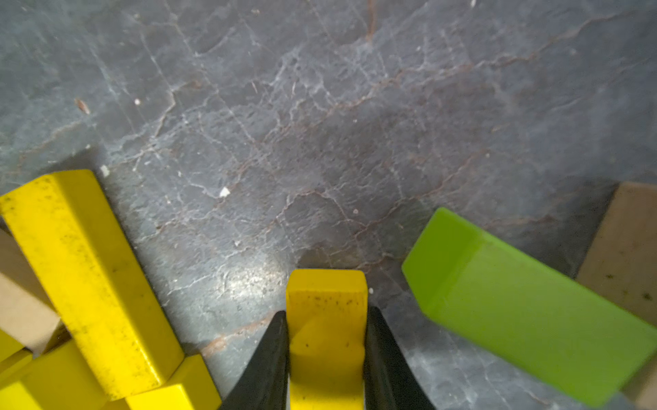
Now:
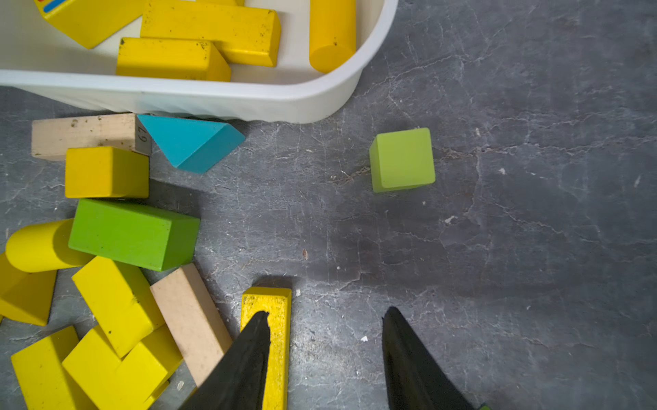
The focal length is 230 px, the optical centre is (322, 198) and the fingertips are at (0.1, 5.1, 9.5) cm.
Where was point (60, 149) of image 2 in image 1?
out of view
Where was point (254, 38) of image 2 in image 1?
out of view
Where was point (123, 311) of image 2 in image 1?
out of view
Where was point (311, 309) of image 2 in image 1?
[134, 184]
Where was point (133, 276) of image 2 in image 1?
out of view
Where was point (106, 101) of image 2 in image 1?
out of view
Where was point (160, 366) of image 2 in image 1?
out of view
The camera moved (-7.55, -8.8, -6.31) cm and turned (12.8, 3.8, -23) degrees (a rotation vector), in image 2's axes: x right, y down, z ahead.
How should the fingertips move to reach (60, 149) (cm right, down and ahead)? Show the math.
Match in image 1: out of view, so can't triangulate
Depth by eye ≈ 15.7 cm
Right of the camera ≈ -18.0 cm
Down from the camera ≈ -3.1 cm
Offset = (right, down, depth) − fingertips = (-18.0, -3.1, 15.7) − (0.1, 5.1, 9.5) = (-18.1, -8.2, 6.2) cm
Between the fingers? no
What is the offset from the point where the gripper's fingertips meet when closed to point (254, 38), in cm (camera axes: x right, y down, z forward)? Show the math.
Match in image 1: out of view, so can't triangulate
Depth by eye ≈ 15.0 cm
Right of the camera ≈ -4.5 cm
Down from the camera ≈ -9.7 cm
Offset = (right, down, depth) − fingertips = (-4.5, -9.7, 15.0) − (0.1, 5.1, 9.5) = (-4.6, -14.8, 5.5) cm
Between the fingers? no
